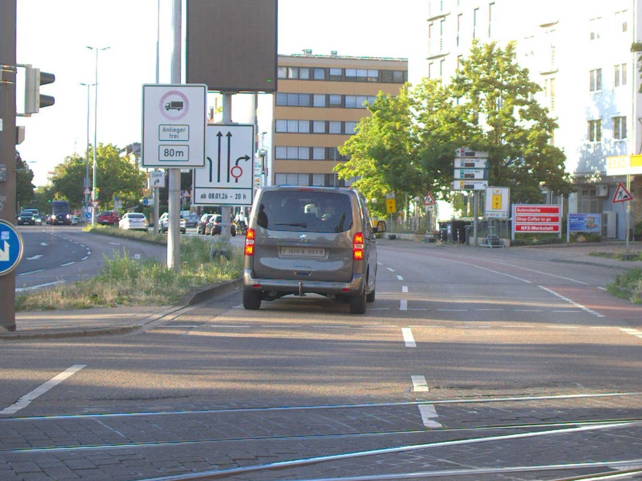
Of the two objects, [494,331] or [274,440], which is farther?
[494,331]

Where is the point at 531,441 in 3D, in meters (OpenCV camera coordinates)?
(1.50, 1.42, 10.76)

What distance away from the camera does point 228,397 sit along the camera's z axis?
42.0 ft

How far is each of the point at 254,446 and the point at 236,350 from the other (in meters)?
6.55

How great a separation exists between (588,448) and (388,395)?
3040 millimetres

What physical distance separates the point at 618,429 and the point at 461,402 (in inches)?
70.8

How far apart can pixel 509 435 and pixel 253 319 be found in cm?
1082

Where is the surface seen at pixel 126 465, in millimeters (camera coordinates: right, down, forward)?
(-1196, 1379, 9314)

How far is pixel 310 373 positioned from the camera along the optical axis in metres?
14.7

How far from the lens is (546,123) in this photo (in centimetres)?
7951

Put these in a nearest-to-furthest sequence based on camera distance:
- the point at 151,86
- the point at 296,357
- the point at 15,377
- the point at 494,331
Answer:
the point at 15,377 < the point at 296,357 < the point at 494,331 < the point at 151,86

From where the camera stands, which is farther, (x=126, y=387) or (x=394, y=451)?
(x=126, y=387)

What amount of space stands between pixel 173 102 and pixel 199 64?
11.1 m

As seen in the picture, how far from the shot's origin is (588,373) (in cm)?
1527

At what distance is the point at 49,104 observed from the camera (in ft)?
58.9

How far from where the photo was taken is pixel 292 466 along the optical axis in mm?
9470

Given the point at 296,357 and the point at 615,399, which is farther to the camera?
the point at 296,357

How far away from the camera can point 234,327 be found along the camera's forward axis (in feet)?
66.3

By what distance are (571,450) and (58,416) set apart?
3.99 m

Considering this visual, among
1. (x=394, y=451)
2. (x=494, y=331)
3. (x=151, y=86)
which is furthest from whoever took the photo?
(x=151, y=86)

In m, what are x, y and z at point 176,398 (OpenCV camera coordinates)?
(-1.20, 1.31, 12.62)

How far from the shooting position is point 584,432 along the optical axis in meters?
11.3

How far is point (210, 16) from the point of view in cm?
3994
